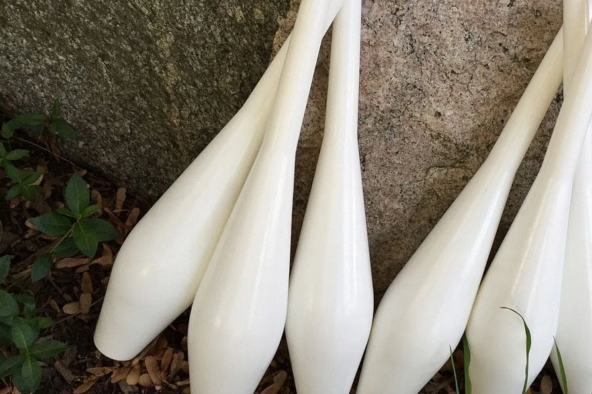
What is the distance between the camera and the white juggling club at column 264, row 205, in centimeters? Roughly is fine.
=> ~97 centimeters
